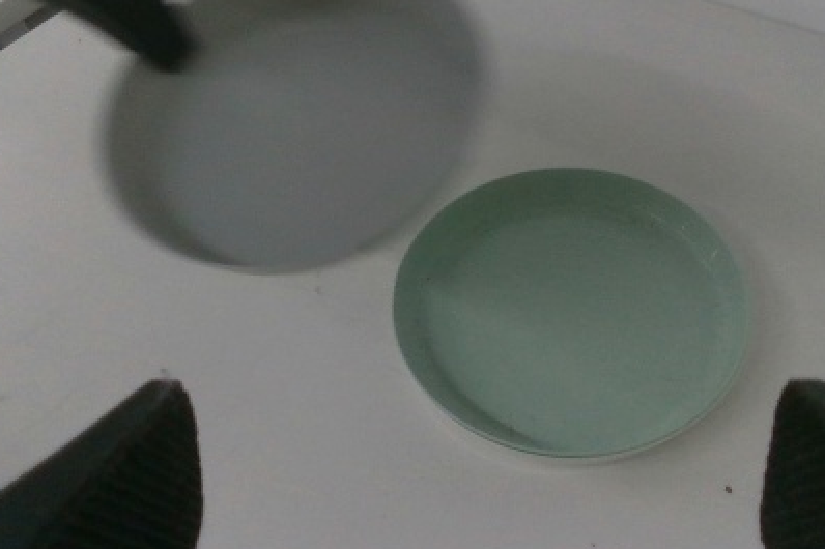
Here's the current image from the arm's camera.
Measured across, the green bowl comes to 18.3 cm.
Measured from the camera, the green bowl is 50.7 cm away.
